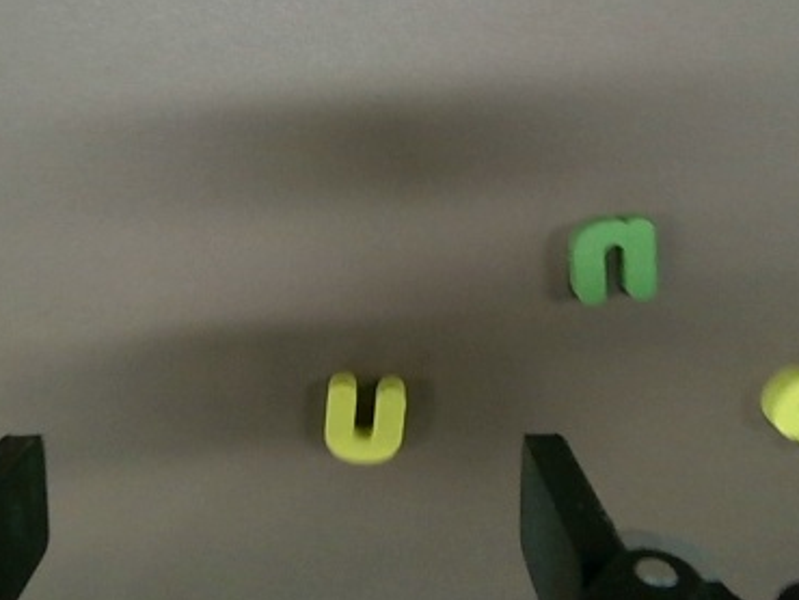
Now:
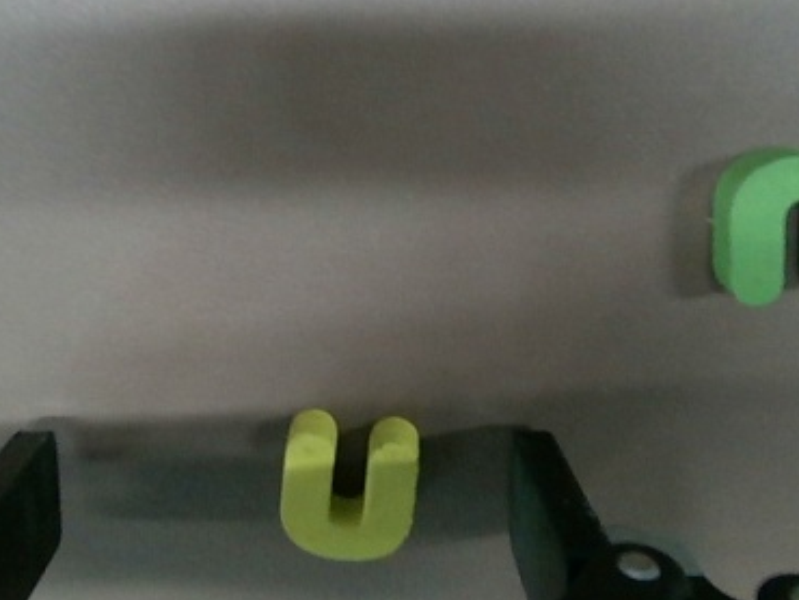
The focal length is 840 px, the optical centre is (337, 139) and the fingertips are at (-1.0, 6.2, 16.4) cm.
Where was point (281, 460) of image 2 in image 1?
[324, 405]
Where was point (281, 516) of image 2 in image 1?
[325, 437]
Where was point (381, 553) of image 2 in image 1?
[383, 458]
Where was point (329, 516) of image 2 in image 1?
[353, 436]
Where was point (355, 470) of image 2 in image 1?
[368, 408]
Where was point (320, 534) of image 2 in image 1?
[347, 447]
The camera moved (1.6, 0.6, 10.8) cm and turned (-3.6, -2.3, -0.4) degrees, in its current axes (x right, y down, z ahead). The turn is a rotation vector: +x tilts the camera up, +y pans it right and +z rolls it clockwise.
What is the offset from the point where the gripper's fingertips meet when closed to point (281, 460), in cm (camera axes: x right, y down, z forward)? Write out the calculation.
In image 1: (324, 405)
Lens distortion: small
With the camera's turn undone = (324, 405) rotated by (3.6, 2.3, 0.4) degrees = (356, 348)
Shift in y = 348 - 460 = -112 px
Pixels from centre = 348 - 139 = 209 px
Depth = (focal length * move down - pixels from centre * move ahead) / shift = (840 * 0.6 - 209 * 10.8) / (-112) = (504 - 2257.2) / (-112) = -1753.2 / (-112) = 15.7 cm
Right of the camera = (x - centre x) * depth / focal length = (281 - 337) * 15.7 / 840 = -1.0 cm
Down from the camera = (y - centre y) * depth / focal length = (460 - 139) * 15.7 / 840 = 6.0 cm
Offset = (right, down, depth) - fingertips = (-1.0, 6.0, 15.7) - (-1.0, 6.2, 16.4) = (0.0, -0.2, -0.7) cm
If I closed now, would that point be between the fingertips? yes
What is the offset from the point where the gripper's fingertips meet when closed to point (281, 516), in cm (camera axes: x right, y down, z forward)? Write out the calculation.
In image 1: (325, 437)
Lens distortion: small
With the camera's turn undone = (325, 437) rotated by (3.6, 2.3, 0.4) degrees = (357, 379)
Shift in y = 379 - 516 = -137 px
Pixels from centre = 379 - 139 = 240 px
Depth = (focal length * move down - pixels from centre * move ahead) / shift = (840 * 0.6 - 240 * 10.8) / (-137) = (504 - 2592) / (-137) = -2088 / (-137) = 15.2 cm
Right of the camera = (x - centre x) * depth / focal length = (281 - 337) * 15.2 / 840 = -1.0 cm
Down from the camera = (y - centre y) * depth / focal length = (516 - 139) * 15.2 / 840 = 6.8 cm
Offset = (right, down, depth) - fingertips = (-1.0, 6.8, 15.2) - (-1.0, 6.2, 16.4) = (0.0, 0.6, -1.2) cm
If I closed now, would that point be between the fingertips? yes
